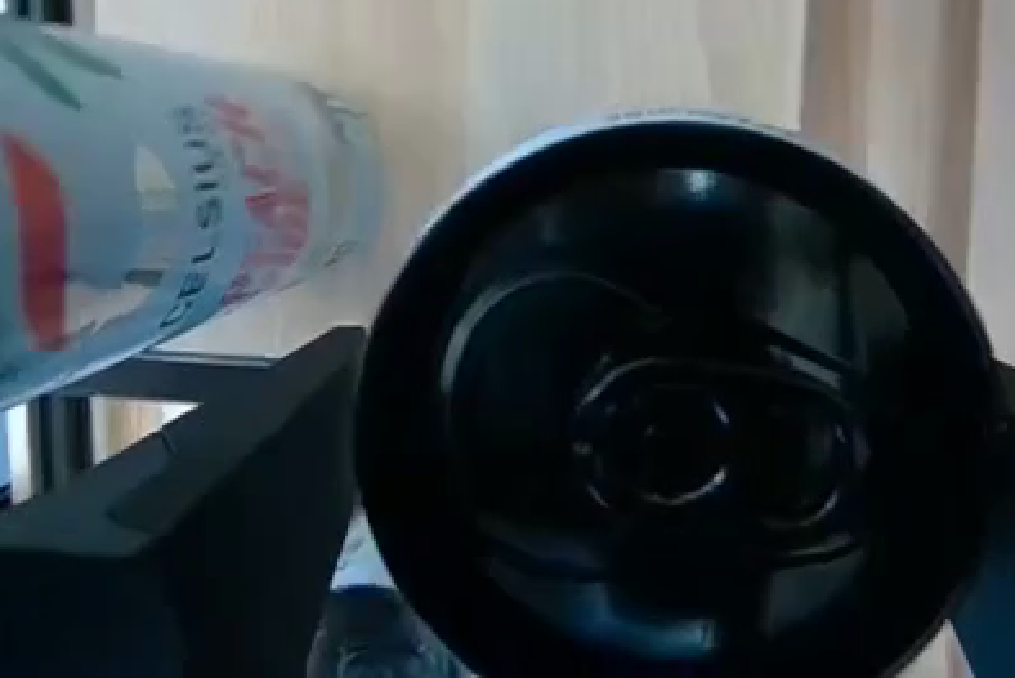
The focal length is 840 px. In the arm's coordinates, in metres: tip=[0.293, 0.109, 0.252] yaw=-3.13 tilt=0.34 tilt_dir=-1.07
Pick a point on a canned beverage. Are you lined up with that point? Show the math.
Canned beverage: pixel (9, 189)
Where the gripper would land: (615, 369)
Gap right in the picture ~ -0.064 m
Gap up in the picture ~ 0.024 m
Picture right, in the arm's axes = (cos(yaw), sin(yaw)) = (cos(-3.13), sin(-3.13)) = (-1.000, -0.012)
Picture up, in the arm's axes = (-sin(yaw), cos(yaw)) = (0.012, -1.000)
Move = gap right * picture right + gap up * picture up = -0.064 * (-1.000, -0.012) + 0.024 * (0.012, -1.000) = (0.064, -0.023) m
Goal = tip + move = (0.293, 0.109) + (0.064, -0.023) = (0.357, 0.086) m
Length of the move = sqrt(0.064**2 + (-0.023)**2) = 0.068 m
Lined up (within 0.02 m)? 0.068 >= 0.02, so no
